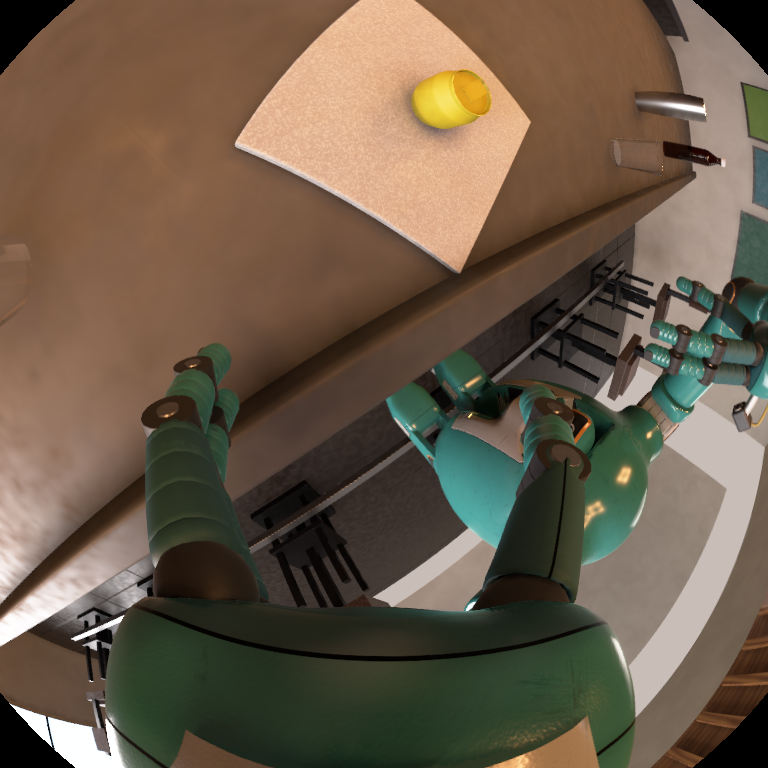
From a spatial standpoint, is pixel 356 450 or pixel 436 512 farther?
pixel 436 512

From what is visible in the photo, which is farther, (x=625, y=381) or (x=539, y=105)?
(x=625, y=381)

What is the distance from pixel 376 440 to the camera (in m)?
1.713

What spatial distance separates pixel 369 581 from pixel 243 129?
11.347ft

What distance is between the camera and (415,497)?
7.440 ft

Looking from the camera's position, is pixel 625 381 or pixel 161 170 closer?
pixel 161 170

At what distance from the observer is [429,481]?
7.408ft

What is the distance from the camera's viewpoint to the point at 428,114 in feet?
0.502

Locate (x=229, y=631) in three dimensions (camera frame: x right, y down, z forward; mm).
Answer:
(-18, 29, 23)

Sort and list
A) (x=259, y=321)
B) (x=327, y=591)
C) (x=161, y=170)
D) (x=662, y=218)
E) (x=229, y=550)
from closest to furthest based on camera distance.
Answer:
(x=229, y=550)
(x=161, y=170)
(x=259, y=321)
(x=327, y=591)
(x=662, y=218)

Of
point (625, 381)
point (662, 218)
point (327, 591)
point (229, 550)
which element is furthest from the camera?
point (662, 218)

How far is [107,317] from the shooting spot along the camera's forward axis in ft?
0.441

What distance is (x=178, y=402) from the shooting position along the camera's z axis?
0.070 meters

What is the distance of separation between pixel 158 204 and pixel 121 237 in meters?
0.032

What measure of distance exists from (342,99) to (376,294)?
162 mm

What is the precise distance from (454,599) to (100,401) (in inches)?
190.30

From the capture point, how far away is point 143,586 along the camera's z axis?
1196 mm

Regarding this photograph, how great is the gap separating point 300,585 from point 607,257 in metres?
4.464

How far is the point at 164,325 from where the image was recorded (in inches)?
6.37

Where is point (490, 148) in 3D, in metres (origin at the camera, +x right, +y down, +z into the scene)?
(0.103, -0.227, 0.210)

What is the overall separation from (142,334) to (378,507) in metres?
2.134

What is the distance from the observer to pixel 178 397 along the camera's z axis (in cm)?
7.3

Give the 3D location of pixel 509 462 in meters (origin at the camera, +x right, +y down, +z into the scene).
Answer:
(0.214, 0.134, 0.465)
